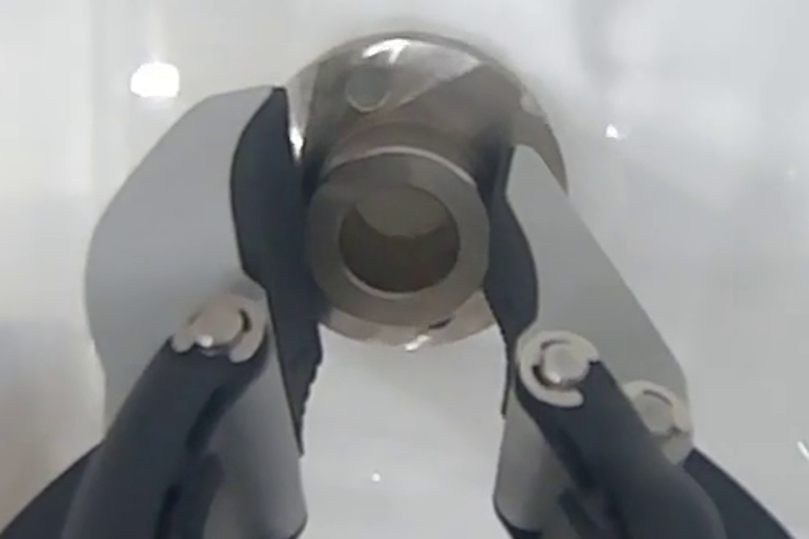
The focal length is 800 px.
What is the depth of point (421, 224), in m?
0.125
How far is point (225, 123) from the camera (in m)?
0.118
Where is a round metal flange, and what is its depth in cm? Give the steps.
Pixel: (402, 119)
Opposite edges: (415, 32), (450, 339)
Size in the image = √((450 - 415)² + (339 - 32)²) = 309 px
Physical size ≈ 5.1 cm
Depth = focal length × physical size / size in the image = 800 × 5.1 / 309 = 13.2 cm
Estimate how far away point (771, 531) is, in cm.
7.8
